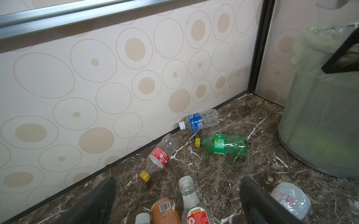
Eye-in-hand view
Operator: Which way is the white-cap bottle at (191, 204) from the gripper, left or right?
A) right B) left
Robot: A
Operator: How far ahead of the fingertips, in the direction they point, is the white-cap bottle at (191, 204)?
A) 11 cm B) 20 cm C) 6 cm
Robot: A
